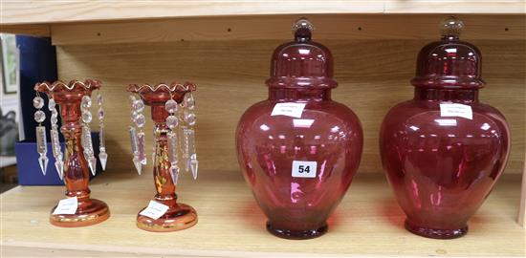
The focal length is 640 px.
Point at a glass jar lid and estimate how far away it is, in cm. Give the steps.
Location: (449, 61)
Opposite edges: (435, 87), (463, 23)
Size in the image = √((463 - 435)² + (87 - 23)²) = 70 px
Physical size ≈ 11.5 cm
Depth = focal length × physical size / size in the image = 640 × 11.5 / 70 = 105.1 cm
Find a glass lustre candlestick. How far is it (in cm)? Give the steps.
Location: (164, 151)
Opposite edges: (163, 84), (168, 229)
Size in the image = √((168 - 163)² + (229 - 84)²) = 145 px
Physical size ≈ 24.9 cm
Depth = focal length × physical size / size in the image = 640 × 24.9 / 145 = 109.9 cm
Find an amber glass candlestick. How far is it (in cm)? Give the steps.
Location: (163, 161)
Opposite edges: (159, 85), (168, 230)
Size in the image = √((168 - 159)² + (230 - 85)²) = 145 px
Physical size ≈ 25.1 cm
Depth = focal length × physical size / size in the image = 640 × 25.1 / 145 = 110.8 cm
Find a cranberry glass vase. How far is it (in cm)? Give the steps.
Location: (299, 141)
Opposite edges: (295, 237), (303, 19)
Size in the image = √((303 - 295)² + (237 - 19)²) = 218 px
Physical size ≈ 35.4 cm
Depth = focal length × physical size / size in the image = 640 × 35.4 / 218 = 103.9 cm
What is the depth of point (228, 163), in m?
1.415
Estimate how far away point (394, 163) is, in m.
1.065
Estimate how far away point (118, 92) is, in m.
1.407
